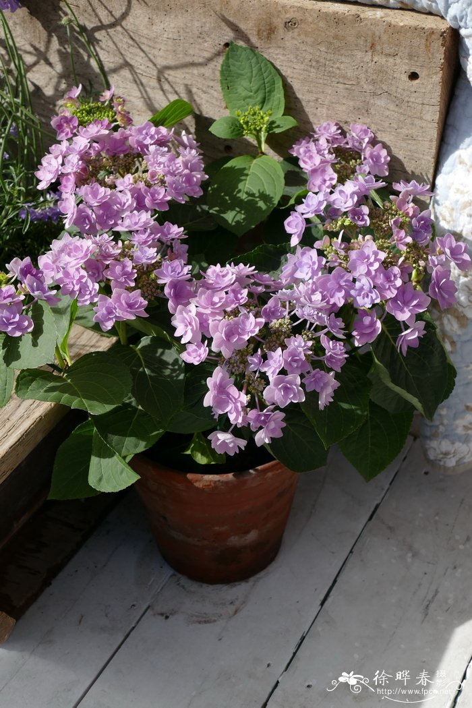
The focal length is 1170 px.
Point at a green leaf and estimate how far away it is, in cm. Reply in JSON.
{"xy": [80, 383], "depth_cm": 123.6}
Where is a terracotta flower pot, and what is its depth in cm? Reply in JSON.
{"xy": [217, 518], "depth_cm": 141.2}
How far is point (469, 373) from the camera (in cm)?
150.0
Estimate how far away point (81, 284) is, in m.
1.165
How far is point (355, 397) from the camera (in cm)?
128.1
